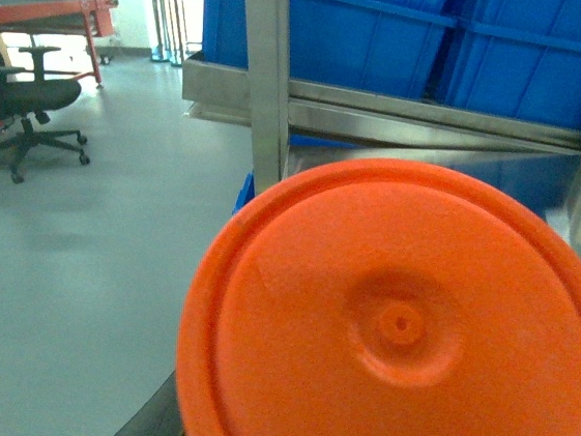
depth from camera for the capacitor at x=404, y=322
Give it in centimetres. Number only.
7.2
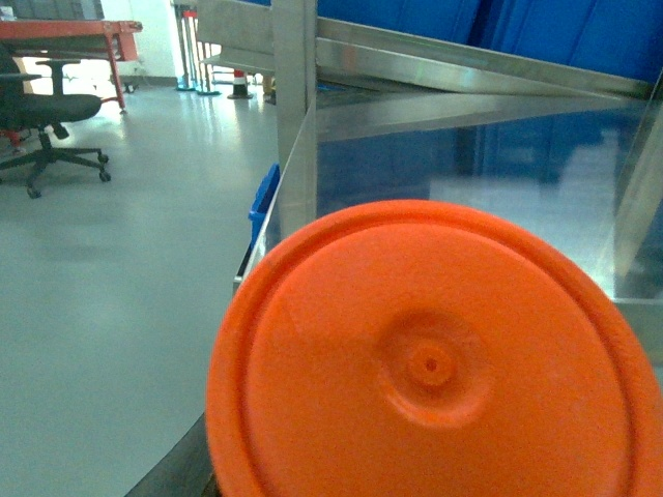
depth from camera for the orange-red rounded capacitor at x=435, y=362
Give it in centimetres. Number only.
6.8
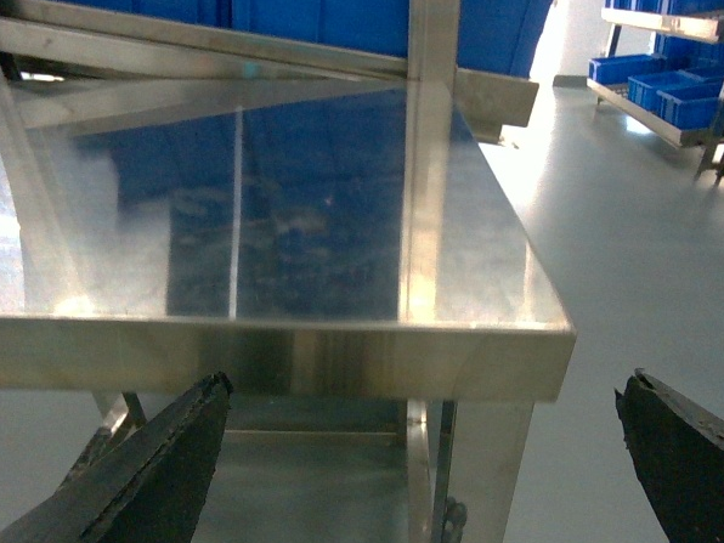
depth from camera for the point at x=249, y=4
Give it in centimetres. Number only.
71.0
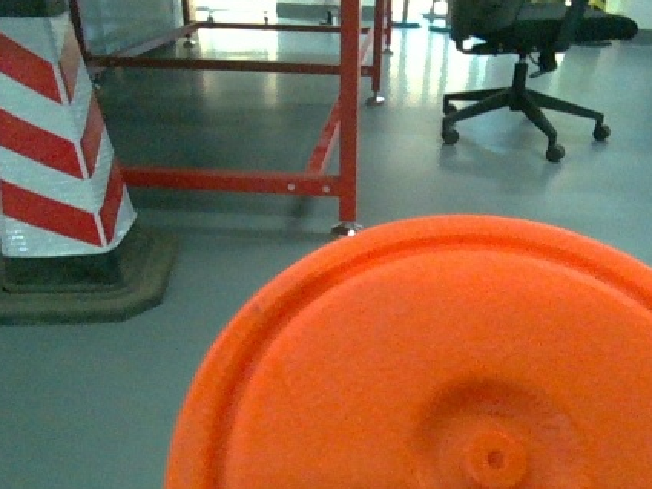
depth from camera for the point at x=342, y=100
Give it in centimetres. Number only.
137.2
